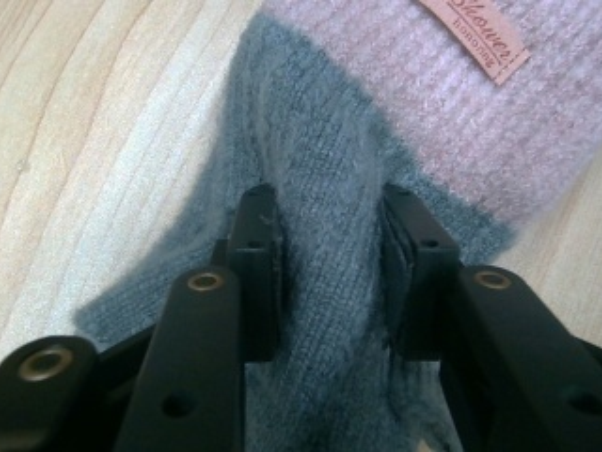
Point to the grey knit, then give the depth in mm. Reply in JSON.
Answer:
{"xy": [328, 255], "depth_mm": 81}

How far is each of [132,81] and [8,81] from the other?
3.9 centimetres

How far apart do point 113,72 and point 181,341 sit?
0.104m

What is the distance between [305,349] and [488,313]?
0.035m

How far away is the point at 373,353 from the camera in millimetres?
83

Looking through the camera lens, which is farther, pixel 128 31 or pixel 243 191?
pixel 128 31

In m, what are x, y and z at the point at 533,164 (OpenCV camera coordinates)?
(0.052, -0.014, 0.091)

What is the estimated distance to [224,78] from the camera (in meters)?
0.126

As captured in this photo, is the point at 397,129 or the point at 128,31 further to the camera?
the point at 128,31

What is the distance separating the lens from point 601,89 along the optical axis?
8.5 cm

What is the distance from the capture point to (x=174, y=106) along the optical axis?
0.124 metres

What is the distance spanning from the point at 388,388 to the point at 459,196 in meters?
0.046

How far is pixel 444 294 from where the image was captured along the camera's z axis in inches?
2.85

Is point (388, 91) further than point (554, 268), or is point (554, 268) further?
point (554, 268)

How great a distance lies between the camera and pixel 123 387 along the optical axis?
0.065 m

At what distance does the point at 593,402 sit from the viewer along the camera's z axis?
47mm

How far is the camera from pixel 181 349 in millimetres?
54

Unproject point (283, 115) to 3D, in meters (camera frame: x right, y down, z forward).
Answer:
(-0.004, -0.024, 0.089)
